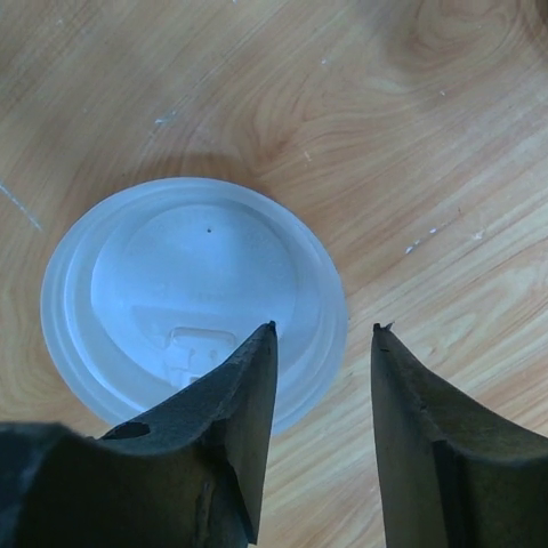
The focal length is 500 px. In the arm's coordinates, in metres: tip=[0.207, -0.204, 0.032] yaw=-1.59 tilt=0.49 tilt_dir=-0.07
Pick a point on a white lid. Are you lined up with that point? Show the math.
White lid: pixel (190, 262)
Going straight down, the gripper lands at: (322, 303)
Error right in the picture ≈ -0.043 m
Error up in the picture ≈ 0.015 m
Picture right, in the arm's axes = (cos(yaw), sin(yaw)) = (cos(-1.59), sin(-1.59)) = (-0.019, -1.000)
Picture up, in the arm's axes = (-sin(yaw), cos(yaw)) = (1.000, -0.019)
Move = error right * picture right + error up * picture up = -0.043 * (-0.019, -1.000) + 0.015 * (1.000, -0.019) = (0.016, 0.043) m
Target = tip + move = (0.207, -0.204) + (0.016, 0.043) = (0.223, -0.161) m
Length of the move = sqrt(0.016^2 + 0.043^2) = 0.046 m
Lined up (within 0.02 m)? 0.046 >= 0.02, so no
